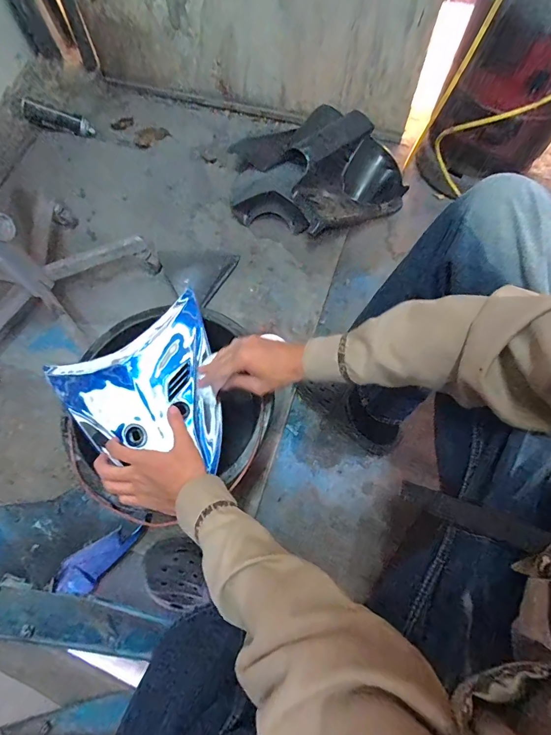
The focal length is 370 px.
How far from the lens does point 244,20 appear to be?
99.0 centimetres

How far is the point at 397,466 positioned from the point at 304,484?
20.3cm

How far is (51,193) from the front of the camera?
1099 millimetres

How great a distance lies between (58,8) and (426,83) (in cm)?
114.5

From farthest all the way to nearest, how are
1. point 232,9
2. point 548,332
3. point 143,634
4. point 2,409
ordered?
1. point 232,9
2. point 2,409
3. point 143,634
4. point 548,332

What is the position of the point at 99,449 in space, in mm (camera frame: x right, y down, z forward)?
(-266, 124, 567)

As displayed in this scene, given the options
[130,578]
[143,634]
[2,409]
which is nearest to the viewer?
[143,634]

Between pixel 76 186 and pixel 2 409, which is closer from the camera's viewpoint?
pixel 2 409

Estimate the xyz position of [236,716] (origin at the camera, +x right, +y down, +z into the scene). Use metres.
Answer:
(-0.036, 0.326, 0.350)

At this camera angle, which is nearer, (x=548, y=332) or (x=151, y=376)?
(x=548, y=332)

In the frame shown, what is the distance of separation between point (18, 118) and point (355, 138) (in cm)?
105.7

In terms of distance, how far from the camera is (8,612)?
0.591m

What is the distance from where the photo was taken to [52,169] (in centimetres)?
111.5

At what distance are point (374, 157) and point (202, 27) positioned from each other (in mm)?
618

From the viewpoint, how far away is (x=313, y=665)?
0.290 m

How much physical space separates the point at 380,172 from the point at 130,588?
3.696ft

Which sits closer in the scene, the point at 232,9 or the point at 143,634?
the point at 143,634

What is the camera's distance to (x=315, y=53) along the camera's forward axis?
3.292 ft

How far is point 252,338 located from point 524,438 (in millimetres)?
340

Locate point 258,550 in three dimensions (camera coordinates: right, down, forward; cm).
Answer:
(-1.9, 20.1, 41.1)

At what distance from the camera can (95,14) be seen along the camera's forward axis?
1.115 metres

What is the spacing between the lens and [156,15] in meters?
1.055

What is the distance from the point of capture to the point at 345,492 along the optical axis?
31.47 inches
